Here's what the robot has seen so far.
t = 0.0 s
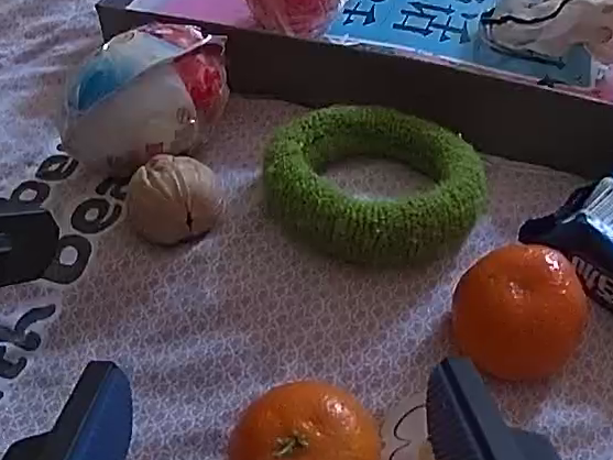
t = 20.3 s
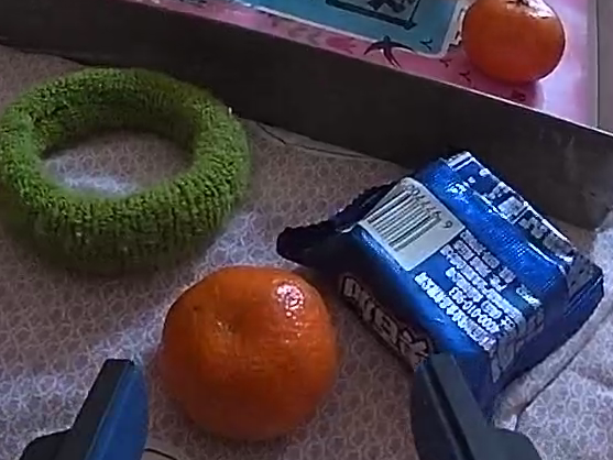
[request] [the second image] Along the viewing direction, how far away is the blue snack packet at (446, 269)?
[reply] About 16.1 cm.
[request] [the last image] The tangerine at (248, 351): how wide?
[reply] About 4.0 cm.
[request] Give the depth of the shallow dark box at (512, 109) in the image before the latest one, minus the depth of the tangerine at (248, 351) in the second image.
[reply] 11.3 cm.
